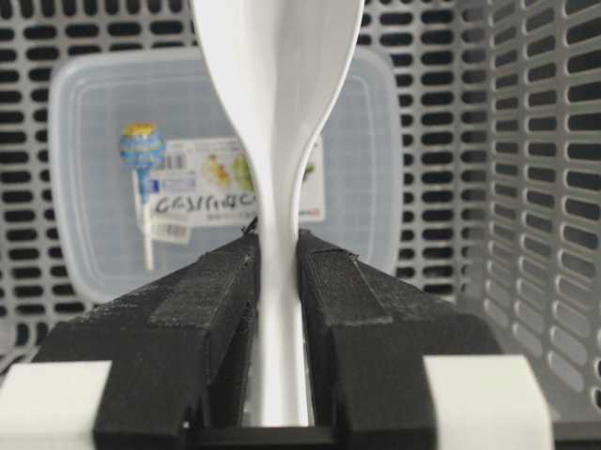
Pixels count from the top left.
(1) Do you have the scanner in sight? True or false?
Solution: False.
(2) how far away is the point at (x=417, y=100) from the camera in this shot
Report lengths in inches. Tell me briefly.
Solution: Roughly 17.1 inches.
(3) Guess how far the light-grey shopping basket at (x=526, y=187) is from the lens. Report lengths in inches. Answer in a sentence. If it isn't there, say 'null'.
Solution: I'd say 15.0 inches.
